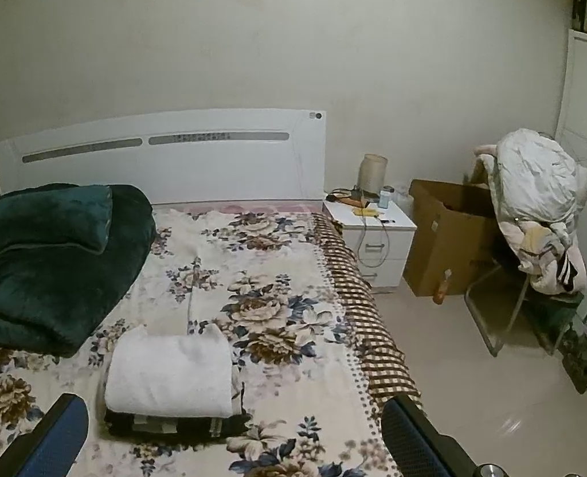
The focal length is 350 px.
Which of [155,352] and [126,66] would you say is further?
[126,66]

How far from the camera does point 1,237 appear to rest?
915 mm

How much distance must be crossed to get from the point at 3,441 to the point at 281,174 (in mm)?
1667

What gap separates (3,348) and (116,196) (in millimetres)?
796

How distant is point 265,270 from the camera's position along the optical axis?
1.287 m

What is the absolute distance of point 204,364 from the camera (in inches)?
26.28

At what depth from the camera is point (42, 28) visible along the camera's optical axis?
121.6 centimetres

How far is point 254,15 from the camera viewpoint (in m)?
1.484

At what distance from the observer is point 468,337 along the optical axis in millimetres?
1803

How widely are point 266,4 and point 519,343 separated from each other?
2325 mm

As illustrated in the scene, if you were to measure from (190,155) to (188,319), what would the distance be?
968mm

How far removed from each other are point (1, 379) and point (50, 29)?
1633 mm

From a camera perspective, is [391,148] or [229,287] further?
[391,148]

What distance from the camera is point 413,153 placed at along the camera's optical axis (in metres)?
2.027

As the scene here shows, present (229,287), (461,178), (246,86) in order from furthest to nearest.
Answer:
(461,178)
(246,86)
(229,287)

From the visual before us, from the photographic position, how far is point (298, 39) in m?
1.584

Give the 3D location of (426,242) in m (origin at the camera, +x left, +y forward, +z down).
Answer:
(-0.778, 1.971, 0.000)

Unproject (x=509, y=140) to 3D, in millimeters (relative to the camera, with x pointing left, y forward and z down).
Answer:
(-1165, 1582, -563)

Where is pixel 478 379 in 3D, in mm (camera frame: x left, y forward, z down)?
(-983, 1538, 664)

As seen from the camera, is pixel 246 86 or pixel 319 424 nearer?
pixel 319 424

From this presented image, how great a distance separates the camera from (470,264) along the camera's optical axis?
1.974 metres

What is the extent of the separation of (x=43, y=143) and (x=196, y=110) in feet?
2.758

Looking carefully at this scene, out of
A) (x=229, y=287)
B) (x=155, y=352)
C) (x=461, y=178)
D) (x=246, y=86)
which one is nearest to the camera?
(x=155, y=352)
